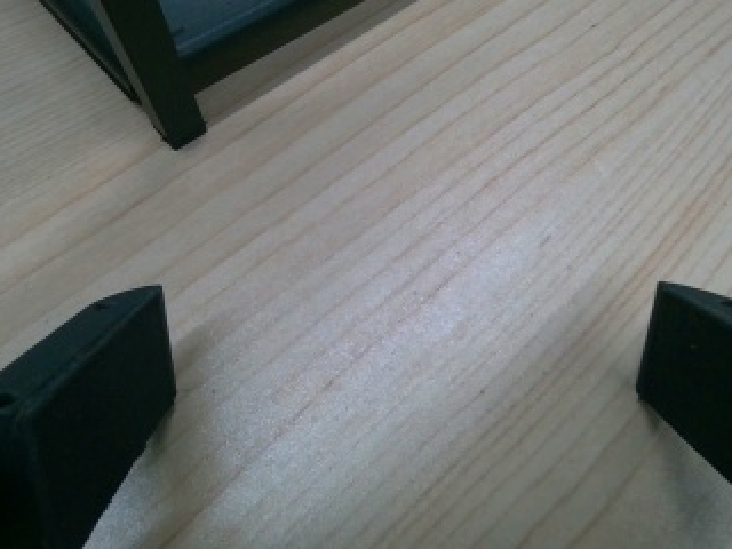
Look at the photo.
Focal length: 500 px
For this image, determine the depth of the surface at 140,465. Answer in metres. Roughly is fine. The depth is 0.04 metres.
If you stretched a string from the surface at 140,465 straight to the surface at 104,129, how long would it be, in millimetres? Straight line: 41 millimetres.
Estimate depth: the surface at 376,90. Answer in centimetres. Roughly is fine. The camera is 6 centimetres from the surface at 376,90.
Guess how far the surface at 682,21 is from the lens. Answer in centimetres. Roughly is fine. 7 centimetres from the camera.
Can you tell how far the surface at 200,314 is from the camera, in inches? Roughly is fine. Close to 2 inches.
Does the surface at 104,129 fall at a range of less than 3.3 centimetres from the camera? Nope.
